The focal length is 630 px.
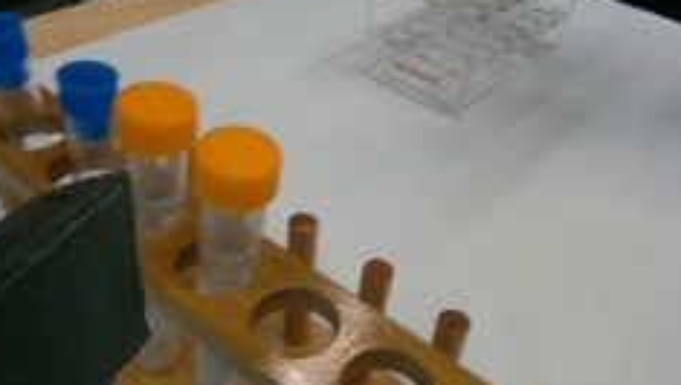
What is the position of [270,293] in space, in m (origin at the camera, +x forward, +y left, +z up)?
(0.172, 0.018, -0.027)

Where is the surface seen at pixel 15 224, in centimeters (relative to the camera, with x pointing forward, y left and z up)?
(7.5, 3.7, -0.4)

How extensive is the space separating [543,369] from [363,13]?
348mm

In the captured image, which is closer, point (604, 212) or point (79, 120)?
point (79, 120)

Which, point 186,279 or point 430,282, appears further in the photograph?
point 430,282

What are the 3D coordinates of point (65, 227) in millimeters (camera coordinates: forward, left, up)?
(75, 31, -4)

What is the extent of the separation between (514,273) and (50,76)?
0.304m

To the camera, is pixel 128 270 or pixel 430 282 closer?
pixel 128 270

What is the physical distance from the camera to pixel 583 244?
0.320 metres

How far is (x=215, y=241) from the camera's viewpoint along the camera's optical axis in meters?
0.161

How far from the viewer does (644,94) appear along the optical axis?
44.9 cm

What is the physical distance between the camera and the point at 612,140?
0.398m

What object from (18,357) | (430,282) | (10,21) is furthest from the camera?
(430,282)

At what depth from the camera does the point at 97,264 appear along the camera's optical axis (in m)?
0.080

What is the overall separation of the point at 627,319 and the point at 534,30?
0.811ft

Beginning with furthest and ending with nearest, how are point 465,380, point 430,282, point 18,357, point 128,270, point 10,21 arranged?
1. point 430,282
2. point 10,21
3. point 465,380
4. point 128,270
5. point 18,357

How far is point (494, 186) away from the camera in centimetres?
35.2

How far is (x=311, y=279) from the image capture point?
177 millimetres

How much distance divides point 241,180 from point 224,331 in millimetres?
40

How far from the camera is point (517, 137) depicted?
39.4 cm

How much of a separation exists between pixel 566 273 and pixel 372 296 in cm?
14.6

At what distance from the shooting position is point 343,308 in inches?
6.66
